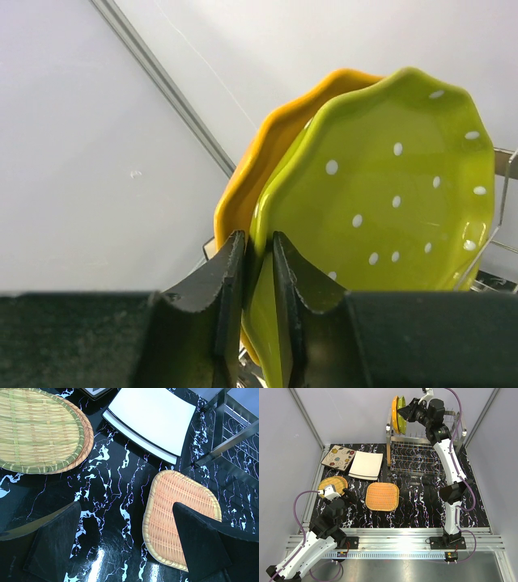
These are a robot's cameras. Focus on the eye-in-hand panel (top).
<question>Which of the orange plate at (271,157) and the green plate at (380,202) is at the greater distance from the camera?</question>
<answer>the green plate</answer>
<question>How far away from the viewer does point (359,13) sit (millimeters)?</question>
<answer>about 311 millimeters</answer>
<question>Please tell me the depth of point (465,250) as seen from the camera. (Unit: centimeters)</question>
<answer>about 21.7 centimeters</answer>
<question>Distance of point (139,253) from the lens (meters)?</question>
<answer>about 0.797 meters</answer>
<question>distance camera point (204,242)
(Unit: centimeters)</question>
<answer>about 91.6 centimeters</answer>
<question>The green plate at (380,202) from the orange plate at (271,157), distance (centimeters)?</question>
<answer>about 7.4 centimeters</answer>
